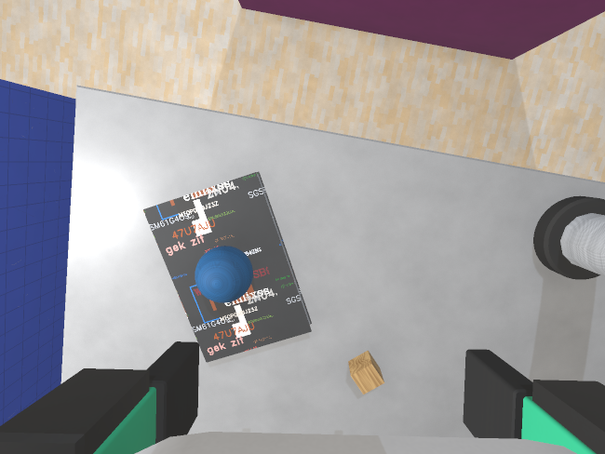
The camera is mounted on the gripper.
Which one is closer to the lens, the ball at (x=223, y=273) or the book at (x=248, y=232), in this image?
the ball
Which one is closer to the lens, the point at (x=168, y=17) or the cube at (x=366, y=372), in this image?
the cube at (x=366, y=372)
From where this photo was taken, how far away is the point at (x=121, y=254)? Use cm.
approx. 39.0 cm
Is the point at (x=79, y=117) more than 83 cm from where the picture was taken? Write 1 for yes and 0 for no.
0
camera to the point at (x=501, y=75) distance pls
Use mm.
approx. 924 mm
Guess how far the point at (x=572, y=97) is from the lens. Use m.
approx. 0.927 m
